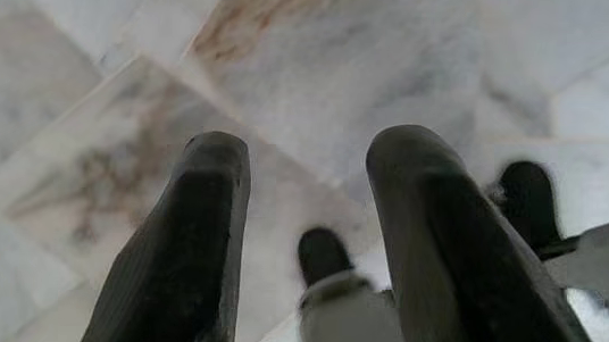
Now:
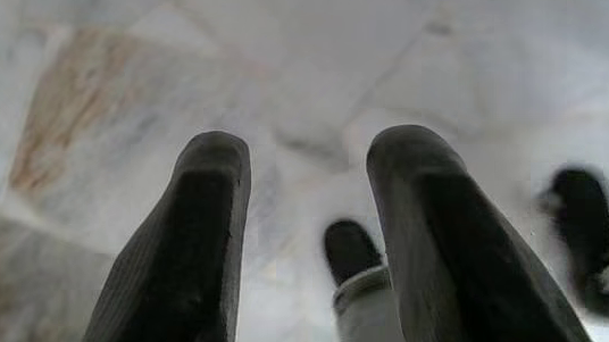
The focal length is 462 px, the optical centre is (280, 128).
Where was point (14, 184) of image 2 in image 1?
[197, 49]
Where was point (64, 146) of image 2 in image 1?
[261, 26]
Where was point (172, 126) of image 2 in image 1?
[380, 40]
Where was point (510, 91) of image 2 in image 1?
out of view
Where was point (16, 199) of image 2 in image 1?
[195, 65]
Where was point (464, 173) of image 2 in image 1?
on the gripper
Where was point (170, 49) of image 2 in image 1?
out of view
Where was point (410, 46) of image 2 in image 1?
out of view
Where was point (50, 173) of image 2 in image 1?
[238, 49]
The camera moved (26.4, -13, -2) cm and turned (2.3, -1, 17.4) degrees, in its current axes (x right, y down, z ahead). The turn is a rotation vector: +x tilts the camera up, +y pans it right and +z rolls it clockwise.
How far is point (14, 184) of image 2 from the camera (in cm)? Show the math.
In image 1: (197, 49)
Lens distortion: small
With the camera's turn undone = (197, 49) rotated by (-2.3, 1, -17.4) degrees = (189, 95)
Parallax in x = 189 - 14 = 175 px
Pixels from centre = 189 - 280 = -91 px
Depth = (focal length * move right - pixels from centre * move ahead) / parallax = (462 * 26.4 - (-91) * (-2)) / 175 = (12196.8 - 182) / 175 = 12014.8 / 175 = 68.7 cm
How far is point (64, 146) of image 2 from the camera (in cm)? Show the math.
In image 1: (261, 26)
Lens distortion: small
With the camera's turn undone = (261, 26) rotated by (-2.3, 1, -17.4) degrees = (242, 54)
Parallax in x = 242 - 64 = 178 px
Pixels from centre = 242 - 280 = -38 px
Depth = (focal length * move right - pixels from centre * move ahead) / parallax = (462 * 26.4 - (-38) * (-2)) / 178 = (12196.8 - 76) / 178 = 12120.8 / 178 = 68.1 cm
